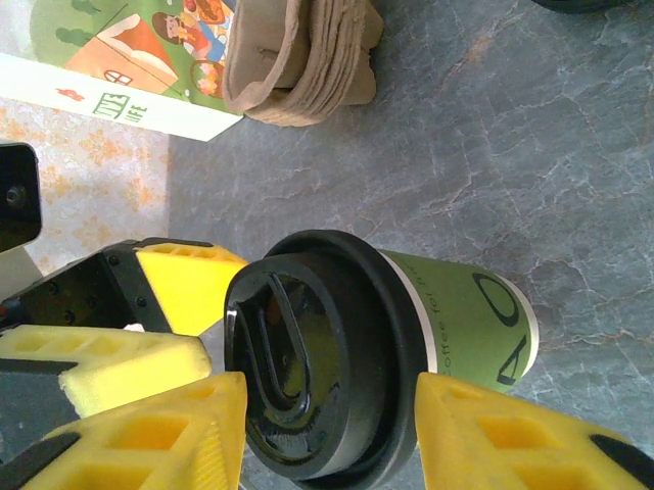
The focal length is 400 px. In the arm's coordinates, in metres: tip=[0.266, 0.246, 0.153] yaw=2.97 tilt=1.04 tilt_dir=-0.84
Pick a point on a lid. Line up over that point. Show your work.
Lid: at (307, 357)
Going straight down, the gripper lands at: (409, 376)
Offset right in the image: about -0.028 m
Offset up in the image: about 0.003 m
Image right, in the arm's axes = (cos(yaw), sin(yaw)) = (cos(2.97), sin(2.97)) = (-0.985, 0.171)
Image up, in the arm's axes = (-sin(yaw), cos(yaw)) = (-0.171, -0.985)
Move = offset right * image right + offset up * image up = -0.028 * (-0.985, 0.171) + 0.003 * (-0.171, -0.985) = (0.027, -0.008) m
Goal = tip + move = (0.266, 0.246) + (0.027, -0.008) = (0.293, 0.238) m
Distance to move = sqrt(0.027^2 + (-0.008)^2) = 0.028 m
Lined up before the move (within 0.02 m)? 0.028 >= 0.02, so no
